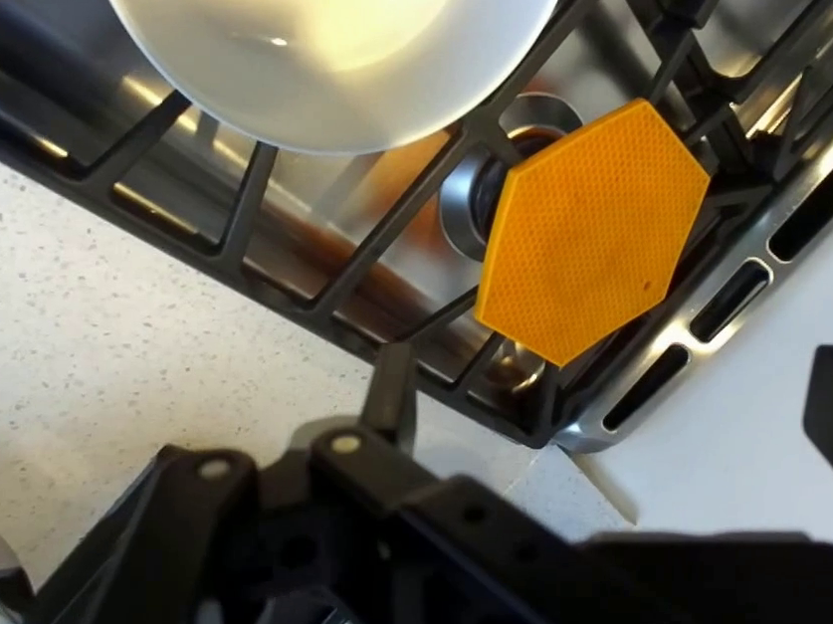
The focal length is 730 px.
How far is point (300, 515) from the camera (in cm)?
11.2
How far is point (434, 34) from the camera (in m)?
0.326
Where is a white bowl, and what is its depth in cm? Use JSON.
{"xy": [333, 34], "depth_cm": 31.4}
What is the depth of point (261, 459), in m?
0.482
